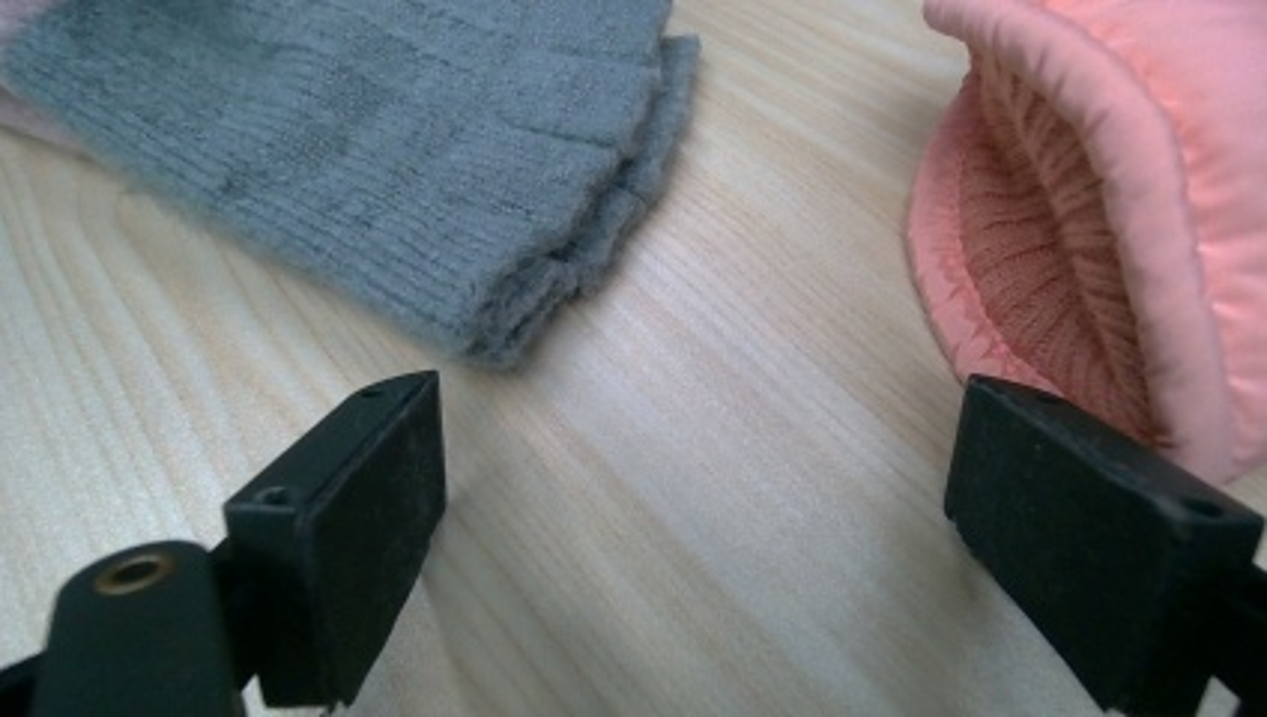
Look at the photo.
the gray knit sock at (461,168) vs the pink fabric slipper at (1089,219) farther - the gray knit sock
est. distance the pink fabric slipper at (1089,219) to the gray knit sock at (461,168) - 103mm
